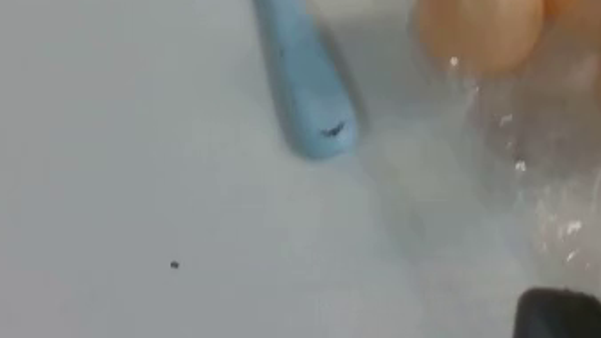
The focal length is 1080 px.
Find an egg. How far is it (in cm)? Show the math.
Location: (479, 16)
Opposite edges: (416, 6), (543, 6)
Apparent size = 543 − 416 = 127 px
True size ≈ 4.2 cm
Depth = focal length × true size / apparent size = 1080 × 4.2 / 127 = 35.7 cm
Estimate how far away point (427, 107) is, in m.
0.400
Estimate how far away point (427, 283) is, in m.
0.361
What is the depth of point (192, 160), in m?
0.397
